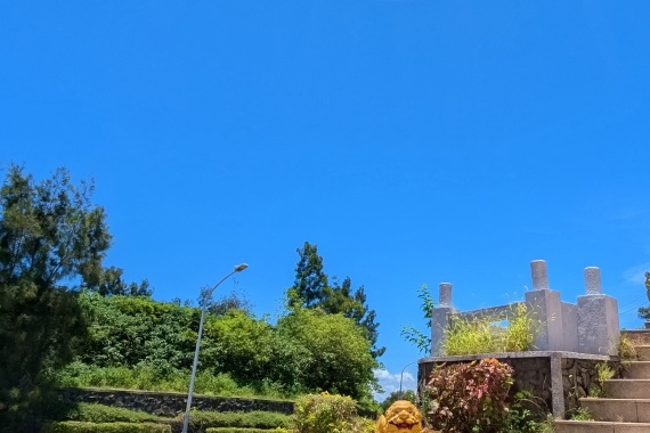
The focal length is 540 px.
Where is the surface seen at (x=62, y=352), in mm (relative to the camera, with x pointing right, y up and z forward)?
(-8991, -4857, 19728)

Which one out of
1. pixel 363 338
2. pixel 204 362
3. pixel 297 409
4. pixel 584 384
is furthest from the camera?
pixel 363 338

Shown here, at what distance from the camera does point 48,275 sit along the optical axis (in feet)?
65.9

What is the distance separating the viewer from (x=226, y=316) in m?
28.0

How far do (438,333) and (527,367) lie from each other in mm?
1215

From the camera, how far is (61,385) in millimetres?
19124

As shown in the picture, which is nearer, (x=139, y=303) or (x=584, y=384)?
(x=584, y=384)

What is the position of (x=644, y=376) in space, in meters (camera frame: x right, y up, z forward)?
(3.47, -1.75, 5.38)

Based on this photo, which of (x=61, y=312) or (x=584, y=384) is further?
(x=61, y=312)

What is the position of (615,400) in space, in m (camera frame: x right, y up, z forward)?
(2.84, -1.81, 4.87)

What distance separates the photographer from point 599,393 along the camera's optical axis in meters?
5.22

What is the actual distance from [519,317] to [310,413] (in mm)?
2605

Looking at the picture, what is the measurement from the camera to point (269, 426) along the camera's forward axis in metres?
21.4

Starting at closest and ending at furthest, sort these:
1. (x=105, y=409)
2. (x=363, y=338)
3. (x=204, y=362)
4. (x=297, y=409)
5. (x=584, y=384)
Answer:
(x=584, y=384) < (x=297, y=409) < (x=105, y=409) < (x=204, y=362) < (x=363, y=338)

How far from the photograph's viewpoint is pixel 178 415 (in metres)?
20.3

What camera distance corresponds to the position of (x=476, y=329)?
586 centimetres

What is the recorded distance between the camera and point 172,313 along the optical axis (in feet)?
84.9

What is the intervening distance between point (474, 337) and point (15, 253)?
18.6 metres

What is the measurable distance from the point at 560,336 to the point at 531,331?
1.04ft

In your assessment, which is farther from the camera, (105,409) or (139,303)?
(139,303)

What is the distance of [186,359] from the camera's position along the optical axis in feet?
80.3

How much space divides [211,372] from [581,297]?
69.1ft

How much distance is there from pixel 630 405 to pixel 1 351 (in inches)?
771
